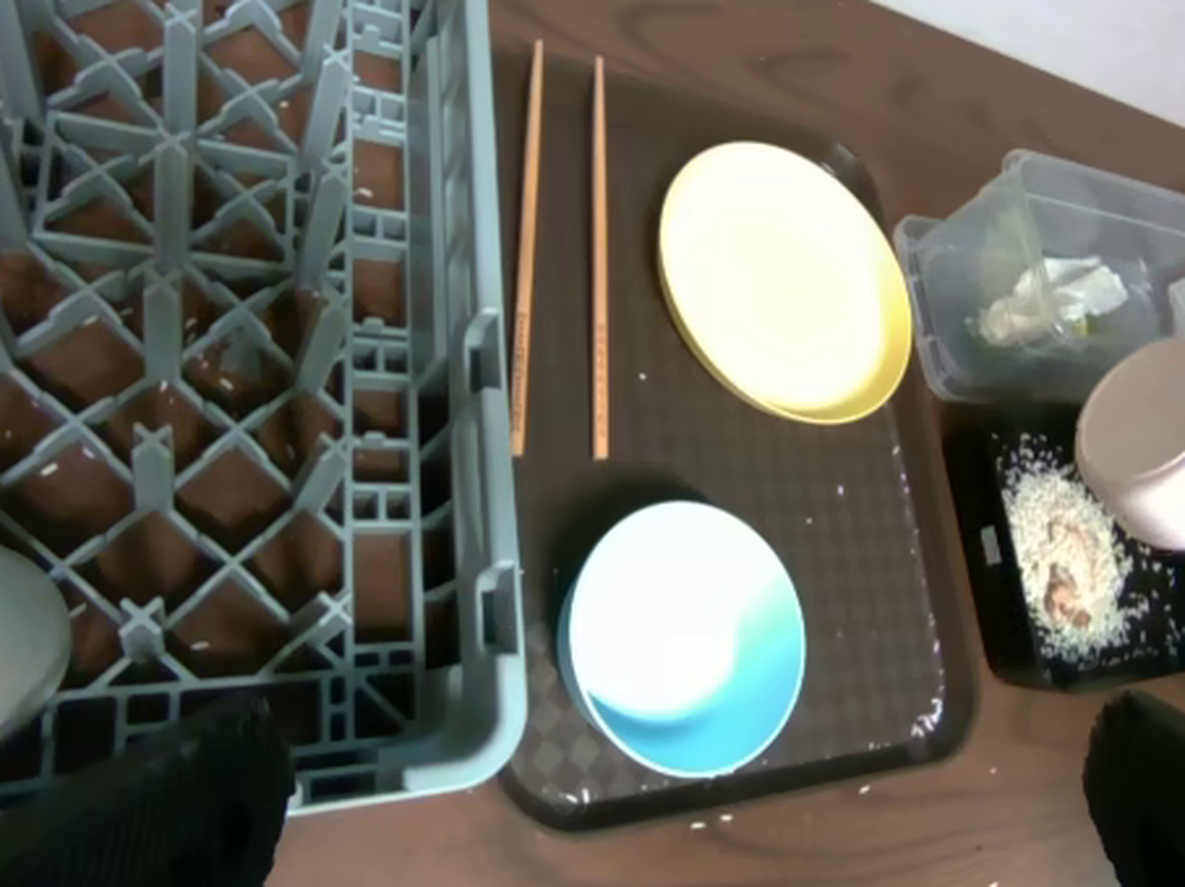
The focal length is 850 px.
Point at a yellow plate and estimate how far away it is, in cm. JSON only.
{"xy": [779, 264], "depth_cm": 52.8}
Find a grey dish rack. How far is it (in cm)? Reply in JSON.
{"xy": [228, 350], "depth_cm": 35.0}
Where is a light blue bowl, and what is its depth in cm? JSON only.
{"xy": [679, 616], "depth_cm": 42.1}
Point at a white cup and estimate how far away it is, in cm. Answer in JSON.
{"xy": [1183, 473], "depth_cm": 40.7}
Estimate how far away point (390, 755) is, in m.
0.290
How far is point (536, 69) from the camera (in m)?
0.466
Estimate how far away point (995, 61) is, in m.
0.740
